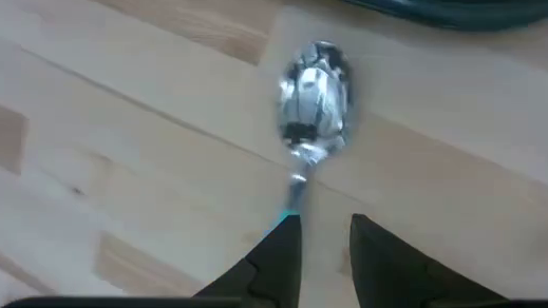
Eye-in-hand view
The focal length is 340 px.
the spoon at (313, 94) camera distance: 16.6cm.
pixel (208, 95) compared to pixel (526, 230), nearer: Pixel (526, 230).
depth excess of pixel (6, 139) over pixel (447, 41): 9.7cm.
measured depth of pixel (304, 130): 17.5cm.
